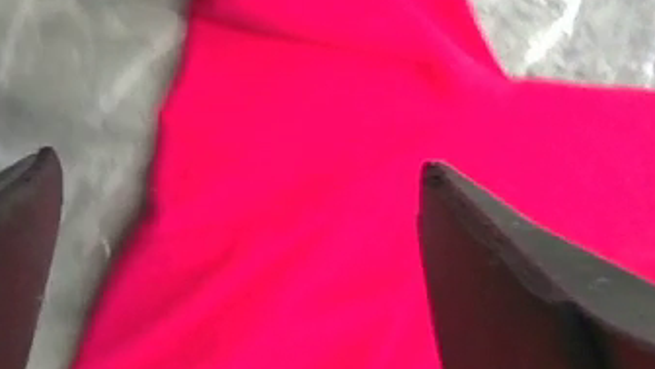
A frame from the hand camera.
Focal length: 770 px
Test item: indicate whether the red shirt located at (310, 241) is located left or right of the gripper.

Right.

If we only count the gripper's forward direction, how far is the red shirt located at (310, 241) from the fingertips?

Approx. 0.065m.

